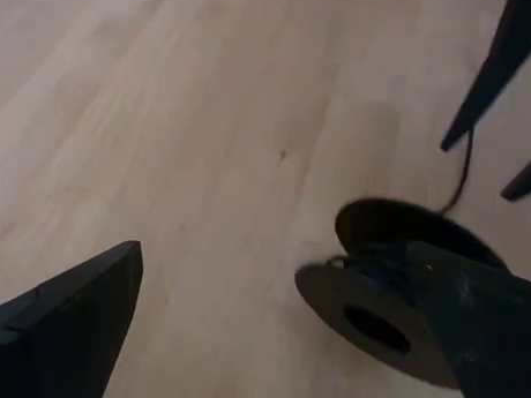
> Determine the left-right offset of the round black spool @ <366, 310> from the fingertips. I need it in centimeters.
right: 3.3
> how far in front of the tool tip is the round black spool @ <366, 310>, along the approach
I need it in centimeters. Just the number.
1.2
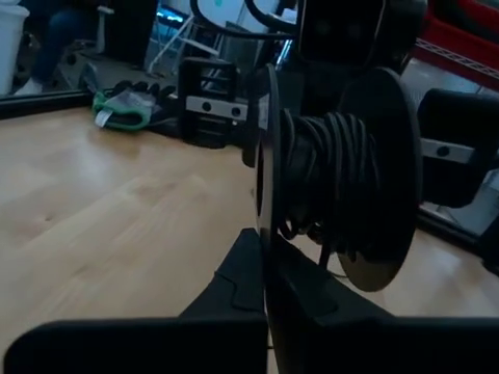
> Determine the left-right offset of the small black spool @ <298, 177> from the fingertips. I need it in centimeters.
right: 1.0
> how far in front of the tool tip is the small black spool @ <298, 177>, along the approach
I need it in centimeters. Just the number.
0.7
